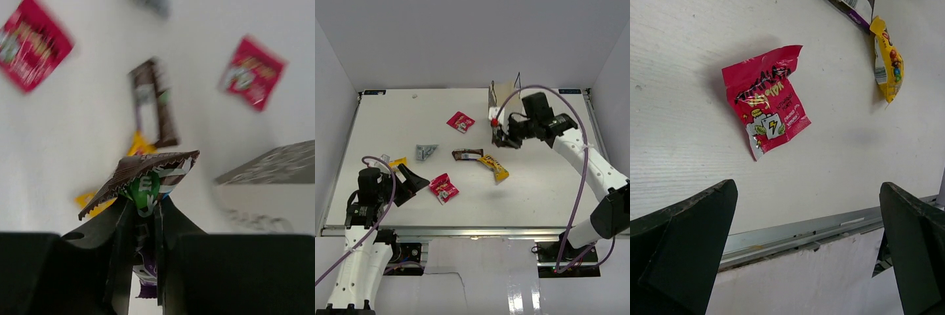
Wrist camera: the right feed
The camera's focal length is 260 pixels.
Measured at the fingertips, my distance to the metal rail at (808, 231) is 24.5 centimetres.
